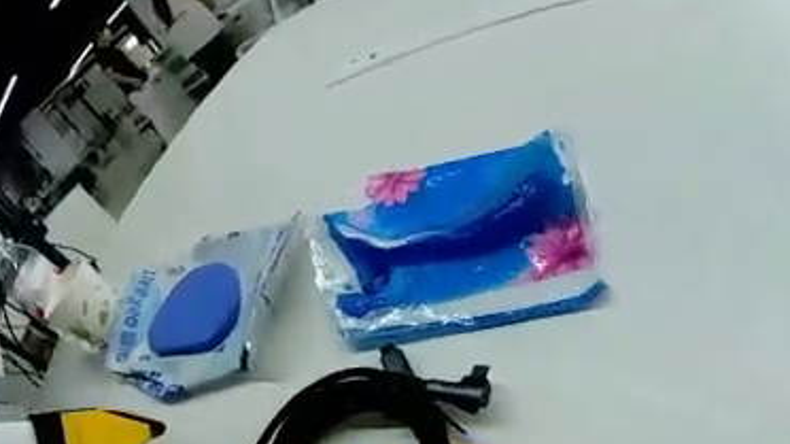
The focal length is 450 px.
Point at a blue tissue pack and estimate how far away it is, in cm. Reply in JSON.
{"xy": [466, 243], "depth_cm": 20.7}
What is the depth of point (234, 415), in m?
0.220
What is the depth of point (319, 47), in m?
0.598
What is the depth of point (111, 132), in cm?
374.9
